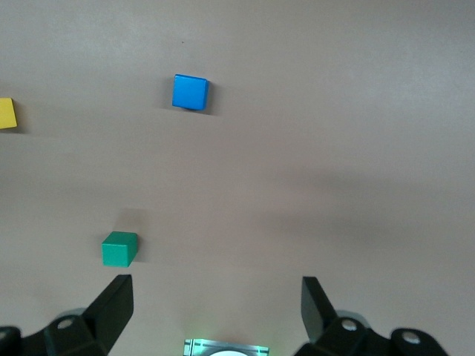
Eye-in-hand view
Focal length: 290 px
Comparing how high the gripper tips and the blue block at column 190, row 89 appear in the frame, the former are lower.
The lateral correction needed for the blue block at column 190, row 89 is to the left.
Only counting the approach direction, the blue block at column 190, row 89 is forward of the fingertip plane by 31.3 centimetres.
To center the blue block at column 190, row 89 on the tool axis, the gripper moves 6.4 centimetres to the left and 16.7 centimetres up.
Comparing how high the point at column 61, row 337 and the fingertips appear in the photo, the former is lower.
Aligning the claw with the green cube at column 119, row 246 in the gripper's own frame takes 21.0 centimetres to the left and 10.9 centimetres down.
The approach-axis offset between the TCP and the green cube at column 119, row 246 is 36.4 centimetres.
